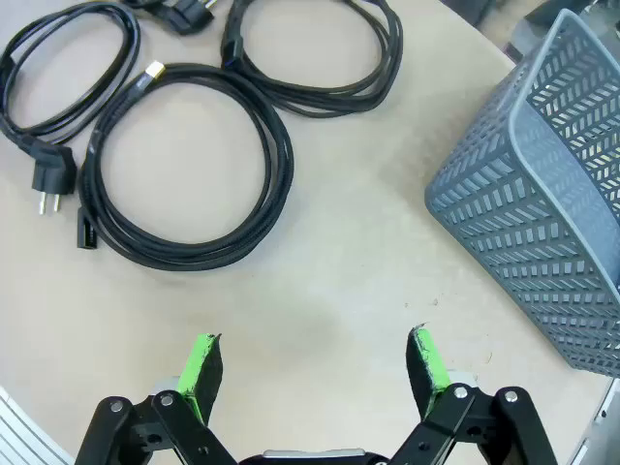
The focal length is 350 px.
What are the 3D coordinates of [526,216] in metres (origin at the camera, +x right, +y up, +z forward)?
(0.132, 0.014, 0.187)

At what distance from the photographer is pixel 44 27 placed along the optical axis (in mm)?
245

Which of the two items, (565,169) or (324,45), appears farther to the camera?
(565,169)

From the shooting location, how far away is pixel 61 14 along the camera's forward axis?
0.228m

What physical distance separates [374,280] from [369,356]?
0.190 ft

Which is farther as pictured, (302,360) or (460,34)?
(460,34)

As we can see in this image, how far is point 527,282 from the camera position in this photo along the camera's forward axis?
242mm

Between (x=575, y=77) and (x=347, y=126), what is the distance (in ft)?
0.808

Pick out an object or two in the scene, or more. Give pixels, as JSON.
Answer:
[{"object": "coiled cable", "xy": [194, 263]}, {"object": "plug-ended cable", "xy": [53, 179]}]

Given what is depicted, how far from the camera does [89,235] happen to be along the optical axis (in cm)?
22.4

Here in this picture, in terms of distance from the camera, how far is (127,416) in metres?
0.081

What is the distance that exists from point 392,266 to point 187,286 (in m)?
0.155

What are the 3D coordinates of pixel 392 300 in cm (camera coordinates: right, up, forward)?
(6.4, -4.7, 26.3)

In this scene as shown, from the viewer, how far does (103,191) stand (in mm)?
229

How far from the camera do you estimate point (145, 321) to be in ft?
0.758

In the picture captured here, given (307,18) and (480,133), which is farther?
(307,18)

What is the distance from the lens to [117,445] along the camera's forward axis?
72 millimetres

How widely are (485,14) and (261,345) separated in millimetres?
507
